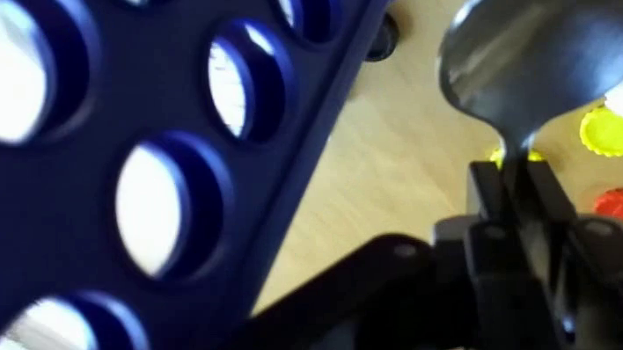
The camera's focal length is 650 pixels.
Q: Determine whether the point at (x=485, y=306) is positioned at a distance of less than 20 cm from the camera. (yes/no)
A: yes
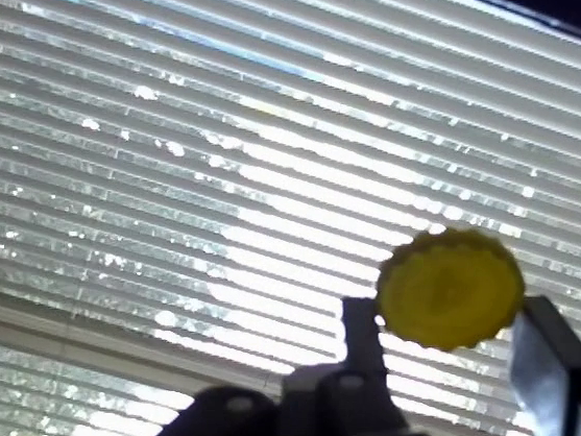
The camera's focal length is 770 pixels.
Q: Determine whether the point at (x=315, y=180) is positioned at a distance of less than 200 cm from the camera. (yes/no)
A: yes
